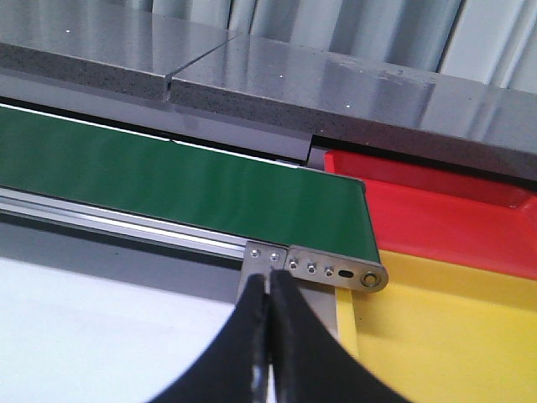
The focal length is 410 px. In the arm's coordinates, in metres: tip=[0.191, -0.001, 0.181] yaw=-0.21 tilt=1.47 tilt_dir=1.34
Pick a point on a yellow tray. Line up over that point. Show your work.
Yellow tray: at (445, 337)
Going straight down, the gripper lands: below the picture
Offset right in the picture ≈ 0.178 m
Offset up in the picture ≈ 0.178 m
Picture right, in the arm's axes = (cos(yaw), sin(yaw)) = (cos(-0.21), sin(-0.21)) = (0.978, -0.208)
Picture up, in the arm's axes = (-sin(yaw), cos(yaw)) = (0.208, 0.978)
Move = offset right * picture right + offset up * picture up = 0.178 * (0.978, -0.208) + 0.178 * (0.208, 0.978) = (0.211, 0.137) m
Goal = tip + move = (0.191, -0.001) + (0.211, 0.137) = (0.402, 0.136) m
Distance to move = sqrt(0.211^2 + 0.137^2) = 0.252 m
Lined up before the move (within 0.02 m)? 0.252 >= 0.02, so no
